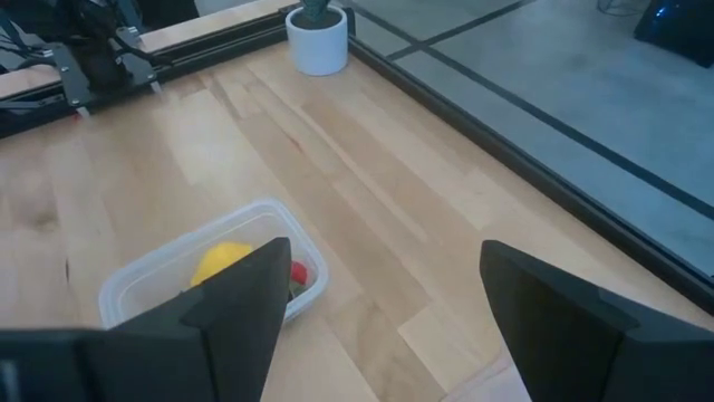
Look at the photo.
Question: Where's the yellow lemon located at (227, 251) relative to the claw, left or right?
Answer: left

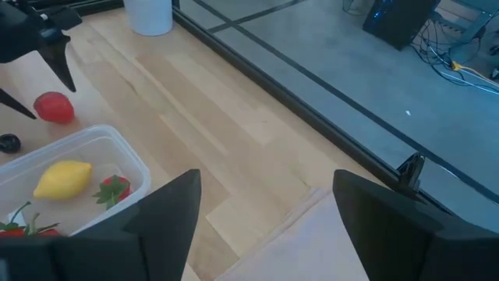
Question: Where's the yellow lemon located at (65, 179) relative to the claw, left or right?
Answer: left

